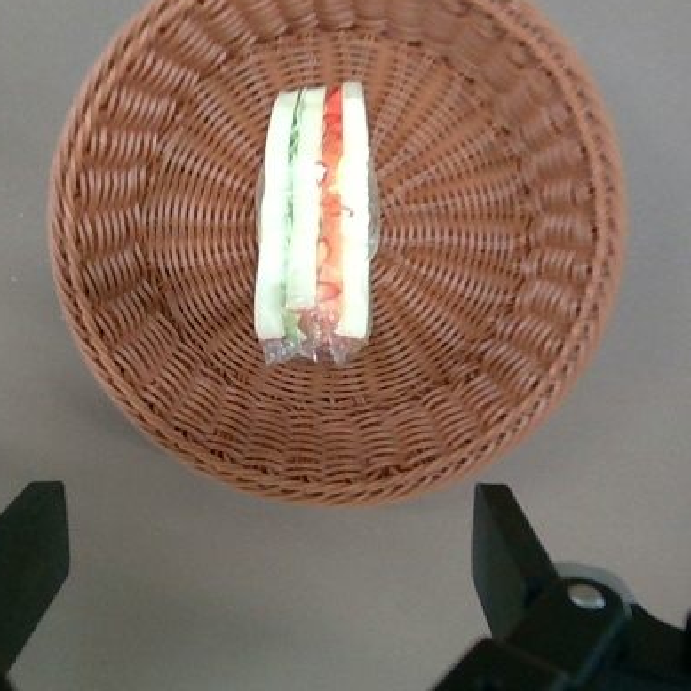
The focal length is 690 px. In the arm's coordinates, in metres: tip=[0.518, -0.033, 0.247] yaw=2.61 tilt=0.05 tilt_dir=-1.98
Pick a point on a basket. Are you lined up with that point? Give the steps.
Basket: at (160, 283)
Where the gripper would land: (306, 315)
Offset right in the picture ~ -0.084 m
Offset up in the picture ~ 0.023 m
Picture right, in the arm's axes = (cos(yaw), sin(yaw)) = (cos(2.61), sin(2.61)) = (-0.862, 0.507)
Picture up, in the arm's axes = (-sin(yaw), cos(yaw)) = (-0.507, -0.862)
Move = offset right * picture right + offset up * picture up = -0.084 * (-0.862, 0.507) + 0.023 * (-0.507, -0.862) = (0.061, -0.062) m
Target = tip + move = (0.518, -0.033) + (0.061, -0.062) = (0.579, -0.095) m
Distance to move = sqrt(0.061**2 + (-0.062)**2) = 0.087 m
Lined up (within 0.02 m)? 0.087 >= 0.02, so no
